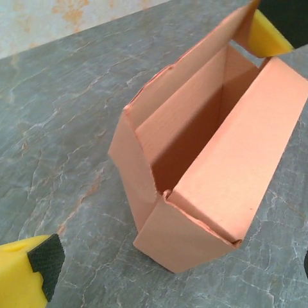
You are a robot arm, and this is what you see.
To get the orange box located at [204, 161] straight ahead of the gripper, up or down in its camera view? up
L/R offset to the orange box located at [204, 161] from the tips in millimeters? 9 right
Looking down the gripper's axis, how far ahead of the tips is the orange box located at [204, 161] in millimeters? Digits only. 43
